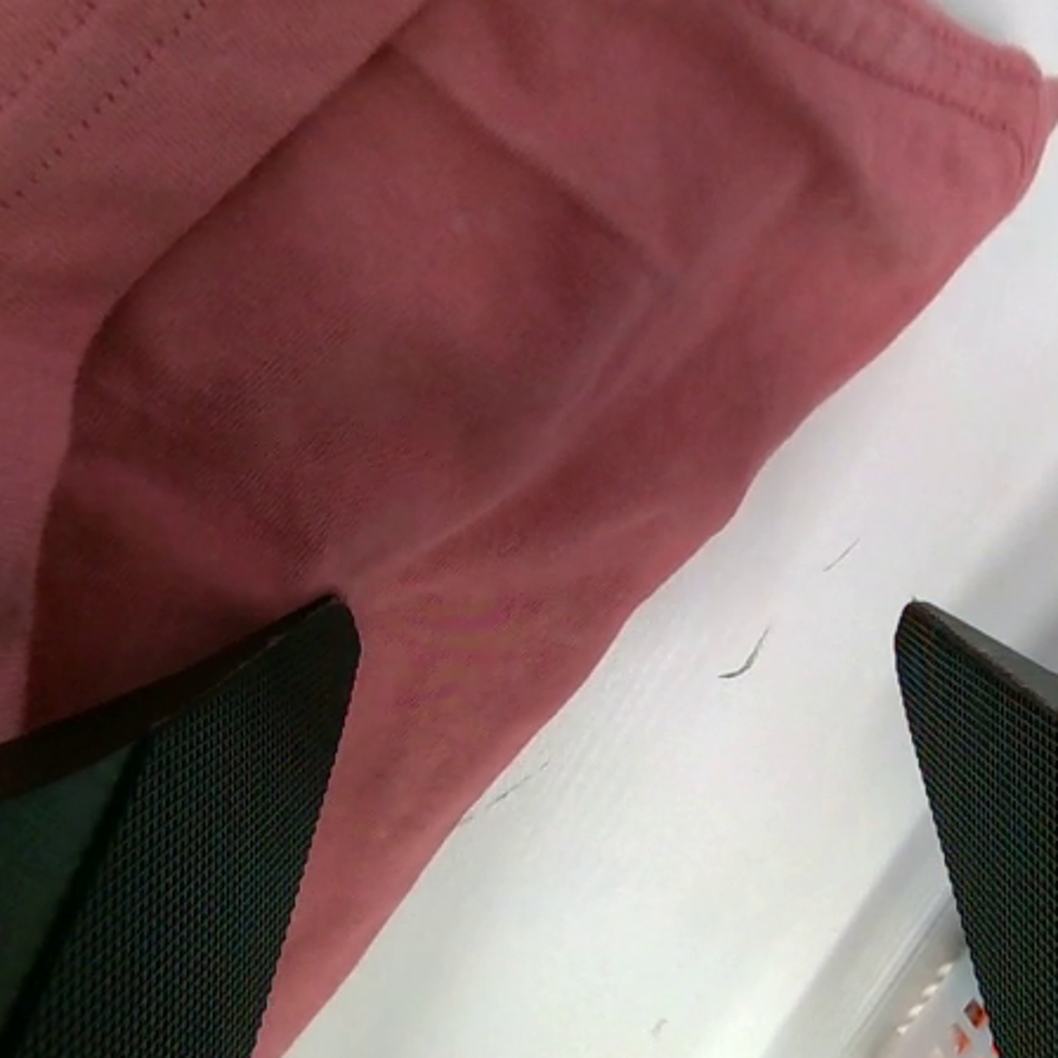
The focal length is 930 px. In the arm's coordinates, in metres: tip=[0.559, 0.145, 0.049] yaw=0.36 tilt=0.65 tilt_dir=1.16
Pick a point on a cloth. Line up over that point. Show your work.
Cloth: at (350, 284)
Where the gripper would land: (571, 559)
Gap right in the image ≈ -0.032 m
Gap up in the image ≈ 0.052 m
Image right, in the arm's axes = (cos(yaw), sin(yaw)) = (cos(0.36), sin(0.36)) = (0.936, 0.352)
Image up, in the arm's axes = (-sin(yaw), cos(yaw)) = (-0.352, 0.936)
Move = gap right * image right + gap up * image up = -0.032 * (0.936, 0.352) + 0.052 * (-0.352, 0.936) = (-0.048, 0.037) m
Target = tip + move = (0.559, 0.145) + (-0.048, 0.037) = (0.511, 0.182) m
Distance to move = sqrt((-0.048)^2 + 0.037^2) = 0.061 m
Already lined up (within 0.02 m)? 0.061 >= 0.02, so no
